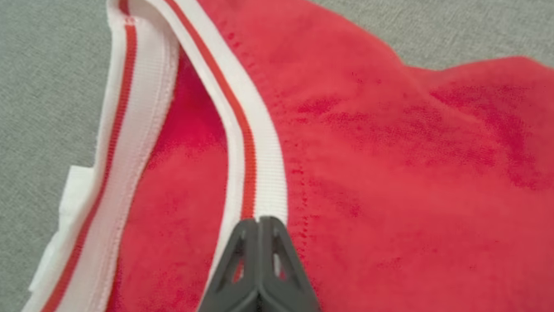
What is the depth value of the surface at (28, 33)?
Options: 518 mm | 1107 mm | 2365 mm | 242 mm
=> 242 mm
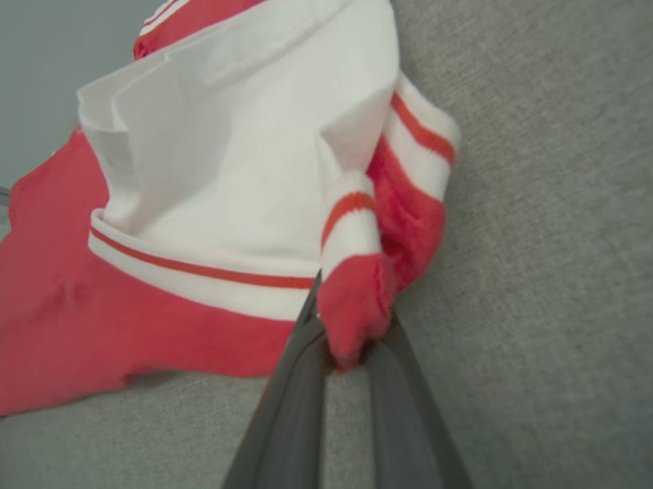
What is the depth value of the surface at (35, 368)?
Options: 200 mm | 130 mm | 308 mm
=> 200 mm
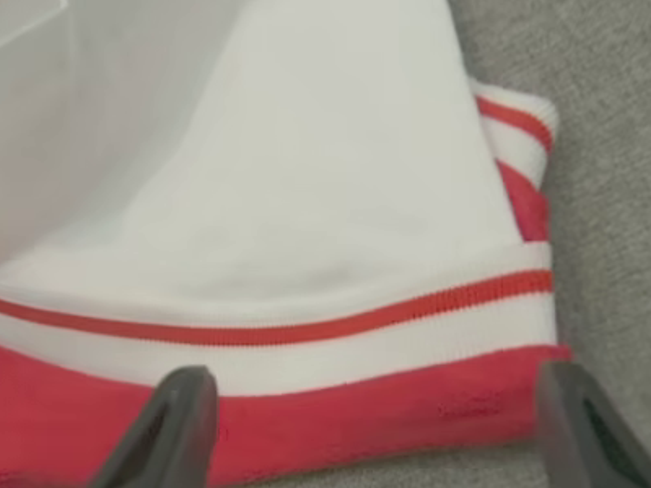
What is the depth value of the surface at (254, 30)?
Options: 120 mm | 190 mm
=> 190 mm
